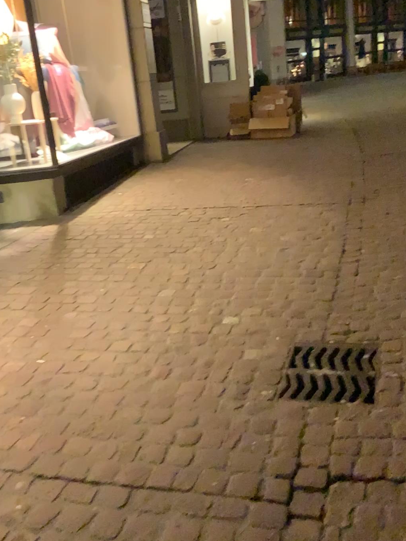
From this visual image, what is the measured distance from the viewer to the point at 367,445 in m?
2.10

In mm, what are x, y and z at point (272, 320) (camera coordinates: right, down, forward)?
(342, 245, 3103)

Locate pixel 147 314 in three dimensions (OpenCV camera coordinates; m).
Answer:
(-0.29, 0.23, 3.29)

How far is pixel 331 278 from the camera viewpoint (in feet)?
11.5

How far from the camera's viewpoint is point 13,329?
3278 millimetres

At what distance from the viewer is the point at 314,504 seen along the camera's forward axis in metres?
1.89

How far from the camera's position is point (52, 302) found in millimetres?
3572

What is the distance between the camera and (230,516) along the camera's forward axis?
1878mm

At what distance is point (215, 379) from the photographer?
8.63 ft

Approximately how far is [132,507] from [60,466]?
14.0 inches

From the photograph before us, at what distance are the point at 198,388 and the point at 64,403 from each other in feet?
1.78

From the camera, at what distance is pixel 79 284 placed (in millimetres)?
3792

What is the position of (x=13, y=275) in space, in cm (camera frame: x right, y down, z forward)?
(-121, 3, 404)

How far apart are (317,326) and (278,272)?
0.73 metres

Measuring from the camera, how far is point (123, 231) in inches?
187
